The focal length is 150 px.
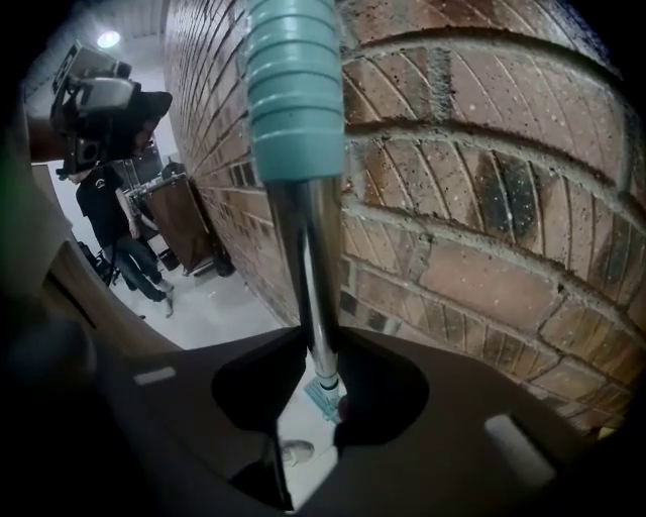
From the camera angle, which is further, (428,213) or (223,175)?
(223,175)

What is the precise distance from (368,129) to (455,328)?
0.189 m

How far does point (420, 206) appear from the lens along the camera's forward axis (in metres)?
0.093

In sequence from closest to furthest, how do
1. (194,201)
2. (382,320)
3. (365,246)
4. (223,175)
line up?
1. (365,246)
2. (382,320)
3. (223,175)
4. (194,201)

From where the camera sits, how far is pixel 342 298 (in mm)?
232

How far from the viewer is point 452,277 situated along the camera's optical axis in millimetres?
97

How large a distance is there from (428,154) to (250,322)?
1.295 meters

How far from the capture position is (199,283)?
1.346 meters

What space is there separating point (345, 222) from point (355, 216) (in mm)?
15

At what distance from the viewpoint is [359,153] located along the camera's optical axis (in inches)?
4.10

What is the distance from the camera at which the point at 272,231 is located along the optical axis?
0.297 metres

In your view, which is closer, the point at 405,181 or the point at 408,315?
the point at 405,181

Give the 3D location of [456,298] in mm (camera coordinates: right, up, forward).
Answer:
(112, -38, 101)

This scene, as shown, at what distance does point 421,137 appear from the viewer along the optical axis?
0.070 m

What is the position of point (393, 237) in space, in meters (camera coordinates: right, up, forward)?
(0.059, 0.013, 0.121)

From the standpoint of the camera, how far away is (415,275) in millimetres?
123

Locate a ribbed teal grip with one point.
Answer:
(295, 91)

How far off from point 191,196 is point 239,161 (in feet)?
4.882
